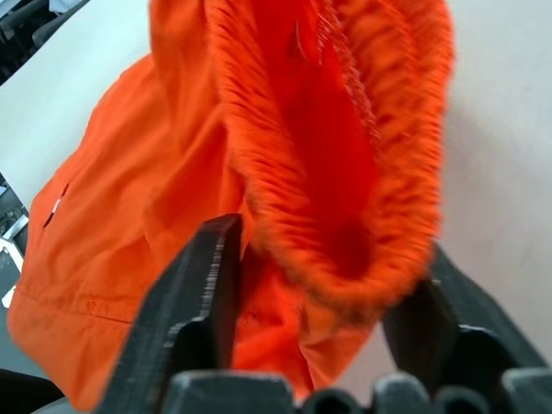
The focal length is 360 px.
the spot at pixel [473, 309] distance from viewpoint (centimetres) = 6
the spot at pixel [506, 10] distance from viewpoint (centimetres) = 21
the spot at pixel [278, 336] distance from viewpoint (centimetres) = 12
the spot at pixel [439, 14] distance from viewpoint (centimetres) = 8
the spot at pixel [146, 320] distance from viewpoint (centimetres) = 6
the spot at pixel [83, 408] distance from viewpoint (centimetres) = 17
